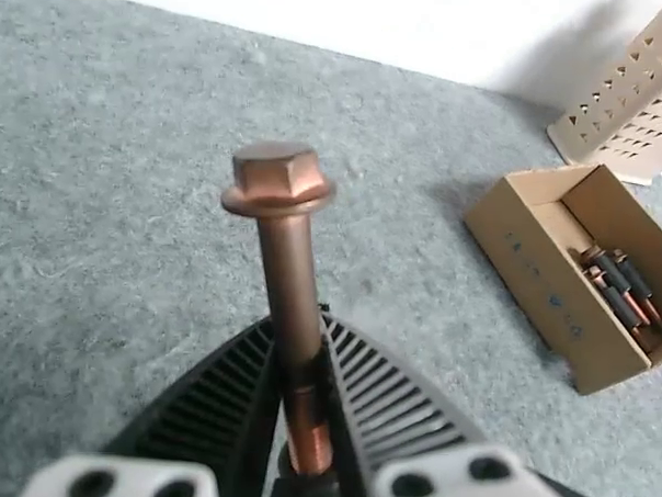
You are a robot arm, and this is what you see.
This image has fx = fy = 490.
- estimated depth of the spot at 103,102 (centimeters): 29.8
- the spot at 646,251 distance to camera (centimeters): 41.4
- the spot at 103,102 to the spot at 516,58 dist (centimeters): 41.4
